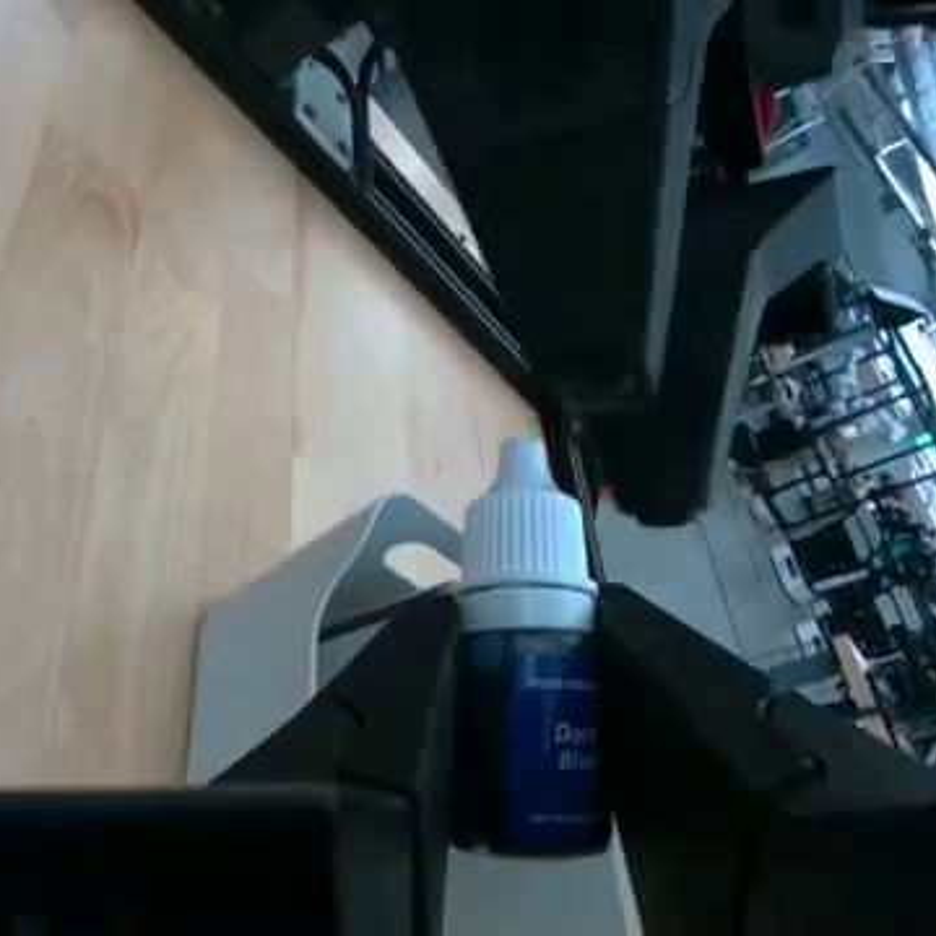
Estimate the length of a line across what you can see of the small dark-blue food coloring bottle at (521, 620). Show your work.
Actual size ≈ 4.9 cm
Endpoints: (514, 440), (532, 856)
Apparent size = √((532 - 514)² + (856 - 440)²) = 416 px
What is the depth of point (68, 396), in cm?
27.4
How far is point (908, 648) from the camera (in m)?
3.682
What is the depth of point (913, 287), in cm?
443.4
